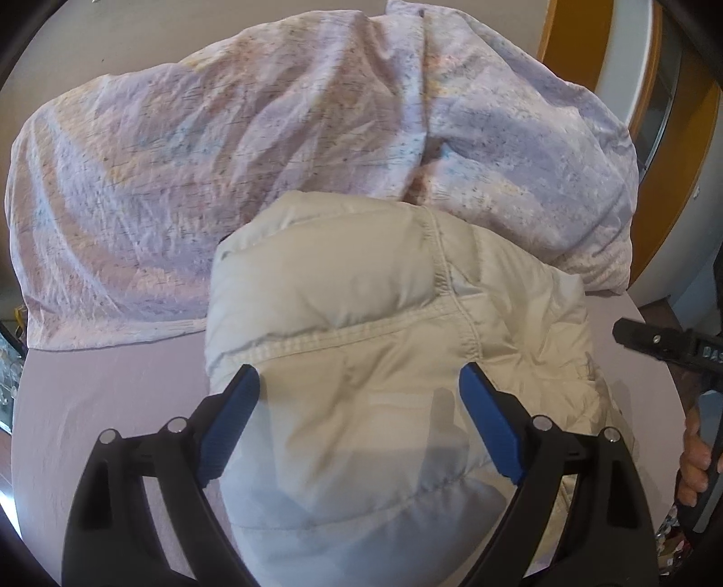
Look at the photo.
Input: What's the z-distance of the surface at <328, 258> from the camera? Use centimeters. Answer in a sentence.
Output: The surface at <328, 258> is at a depth of 15.4 centimeters.
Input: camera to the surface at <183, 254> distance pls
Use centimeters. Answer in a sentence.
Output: Along the camera's viewing axis, the surface at <183, 254> is 22.2 centimeters out.
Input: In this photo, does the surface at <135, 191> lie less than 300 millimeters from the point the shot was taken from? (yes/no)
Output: Yes.
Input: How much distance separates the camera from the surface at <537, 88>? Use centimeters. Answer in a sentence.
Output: The depth of the surface at <537, 88> is 23.9 centimeters.
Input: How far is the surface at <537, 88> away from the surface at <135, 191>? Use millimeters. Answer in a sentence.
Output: The straight-line distance between the surface at <537, 88> and the surface at <135, 191> is 480 millimeters.
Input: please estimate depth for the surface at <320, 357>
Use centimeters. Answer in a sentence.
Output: The camera is separated from the surface at <320, 357> by 13.5 centimeters.
